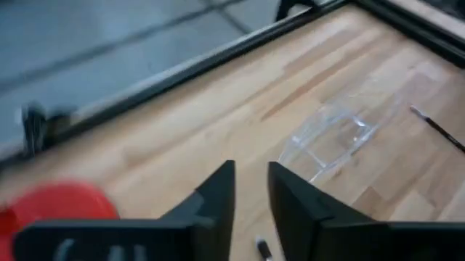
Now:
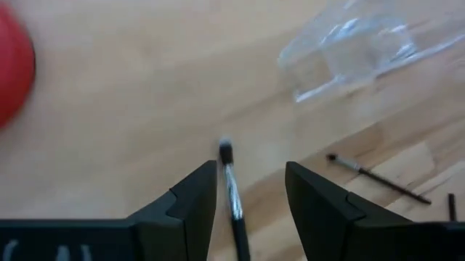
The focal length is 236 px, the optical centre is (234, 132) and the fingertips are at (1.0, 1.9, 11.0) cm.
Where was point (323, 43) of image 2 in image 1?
[303, 143]
